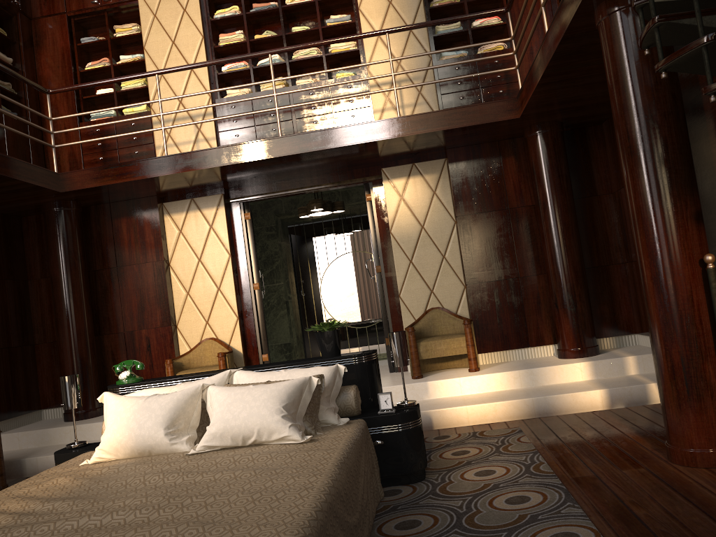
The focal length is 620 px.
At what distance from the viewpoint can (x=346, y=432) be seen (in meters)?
2.71

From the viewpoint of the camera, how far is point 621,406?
4193mm

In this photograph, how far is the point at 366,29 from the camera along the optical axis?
574 centimetres

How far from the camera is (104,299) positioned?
5.78m

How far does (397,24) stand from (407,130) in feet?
4.62

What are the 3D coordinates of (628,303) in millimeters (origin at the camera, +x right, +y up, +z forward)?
(2305, -295, 5289)

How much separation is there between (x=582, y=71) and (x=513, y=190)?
1599 mm

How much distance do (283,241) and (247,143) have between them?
255cm

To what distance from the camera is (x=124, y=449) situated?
272 cm

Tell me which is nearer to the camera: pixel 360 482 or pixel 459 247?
pixel 360 482

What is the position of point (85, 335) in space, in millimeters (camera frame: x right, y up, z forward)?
(-2398, -588, 5460)

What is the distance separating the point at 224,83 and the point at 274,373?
3.98 m

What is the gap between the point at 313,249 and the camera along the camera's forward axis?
7637 millimetres

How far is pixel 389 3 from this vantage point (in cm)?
573

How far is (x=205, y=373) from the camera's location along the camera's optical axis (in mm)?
3560

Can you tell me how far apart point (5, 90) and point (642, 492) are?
601cm

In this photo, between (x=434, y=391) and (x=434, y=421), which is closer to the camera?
(x=434, y=421)

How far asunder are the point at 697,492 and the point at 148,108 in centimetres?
560

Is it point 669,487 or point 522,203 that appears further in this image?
point 522,203

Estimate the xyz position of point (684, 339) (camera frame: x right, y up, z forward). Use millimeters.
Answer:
(1469, -320, 2793)

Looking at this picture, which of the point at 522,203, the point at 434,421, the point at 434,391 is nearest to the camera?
the point at 434,421

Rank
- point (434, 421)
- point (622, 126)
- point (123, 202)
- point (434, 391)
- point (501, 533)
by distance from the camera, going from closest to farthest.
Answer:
point (501, 533)
point (622, 126)
point (434, 421)
point (434, 391)
point (123, 202)

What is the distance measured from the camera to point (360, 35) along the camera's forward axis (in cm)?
501
